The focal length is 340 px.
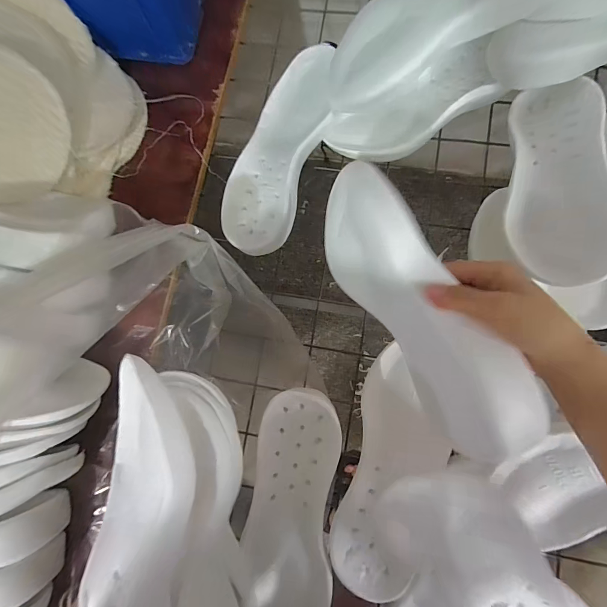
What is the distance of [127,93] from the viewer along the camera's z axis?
0.497m

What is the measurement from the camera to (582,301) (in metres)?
0.389

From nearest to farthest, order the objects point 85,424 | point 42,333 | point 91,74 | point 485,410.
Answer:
1. point 485,410
2. point 42,333
3. point 85,424
4. point 91,74

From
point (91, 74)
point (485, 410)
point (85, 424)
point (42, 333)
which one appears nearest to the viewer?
point (485, 410)

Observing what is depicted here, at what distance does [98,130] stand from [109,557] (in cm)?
49.6

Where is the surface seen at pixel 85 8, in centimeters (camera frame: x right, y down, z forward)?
(-28.7, -38.7, 45.1)

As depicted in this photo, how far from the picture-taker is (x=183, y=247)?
40.6 centimetres

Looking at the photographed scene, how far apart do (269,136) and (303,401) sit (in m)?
0.362

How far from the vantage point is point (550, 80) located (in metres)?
0.434

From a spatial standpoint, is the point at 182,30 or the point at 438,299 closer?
the point at 438,299

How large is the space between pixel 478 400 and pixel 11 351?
433mm

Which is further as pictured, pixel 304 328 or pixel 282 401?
pixel 304 328

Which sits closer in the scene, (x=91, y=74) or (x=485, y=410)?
(x=485, y=410)

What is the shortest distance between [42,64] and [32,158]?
11.7 cm

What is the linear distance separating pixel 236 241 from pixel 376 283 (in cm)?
21.7

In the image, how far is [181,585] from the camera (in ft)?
0.880

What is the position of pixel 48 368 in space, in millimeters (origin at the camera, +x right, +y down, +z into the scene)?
(-272, 69, 367)

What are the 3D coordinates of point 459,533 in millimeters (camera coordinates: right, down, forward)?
(150, 221, 331)

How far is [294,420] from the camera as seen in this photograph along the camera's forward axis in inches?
17.06

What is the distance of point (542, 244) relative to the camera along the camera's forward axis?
0.389 meters

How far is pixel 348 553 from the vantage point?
408 mm

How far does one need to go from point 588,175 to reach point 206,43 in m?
0.548

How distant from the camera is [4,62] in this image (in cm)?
41.4
